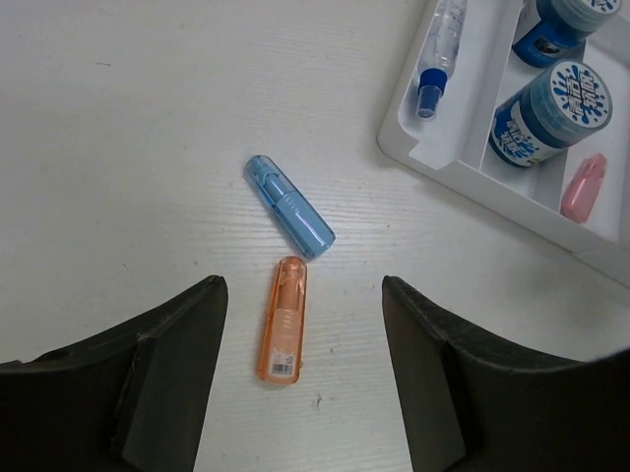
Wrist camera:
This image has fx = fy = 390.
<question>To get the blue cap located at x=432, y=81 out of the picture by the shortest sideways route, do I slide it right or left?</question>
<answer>right</answer>
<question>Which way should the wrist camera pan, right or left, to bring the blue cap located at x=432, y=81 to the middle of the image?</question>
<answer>right</answer>
